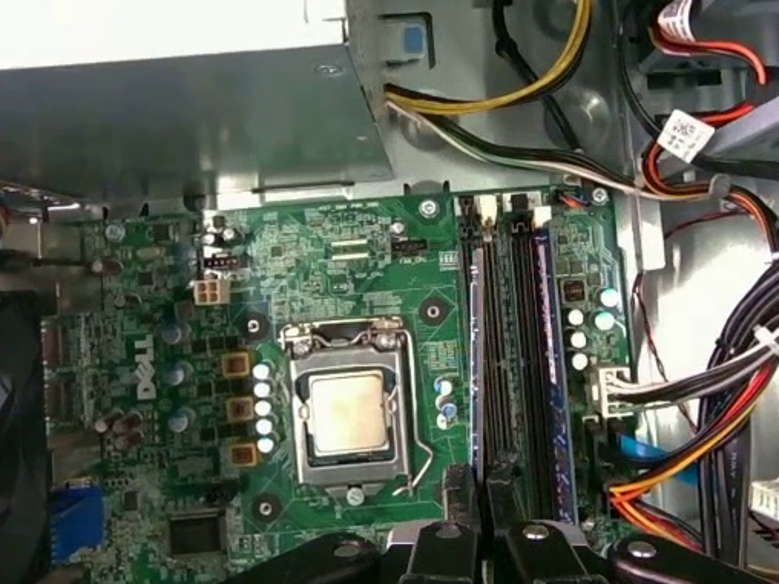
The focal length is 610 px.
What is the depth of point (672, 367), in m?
0.269
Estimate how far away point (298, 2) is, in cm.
11.7
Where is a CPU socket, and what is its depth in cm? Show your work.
Location: (350, 365)
Edge pixels: (345, 321), (359, 486)
Size in the image = √((359 − 345)² + (486 − 321)²) = 166 px
Actual size ≈ 6.7 cm
Depth = focal length × actual size ÷ size in the image = 610 × 6.7 ÷ 166 = 24.6 cm
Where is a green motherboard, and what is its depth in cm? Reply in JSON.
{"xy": [227, 365], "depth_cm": 24.5}
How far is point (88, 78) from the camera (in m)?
0.124
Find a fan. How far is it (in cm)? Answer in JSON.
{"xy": [0, 423], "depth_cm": 18.9}
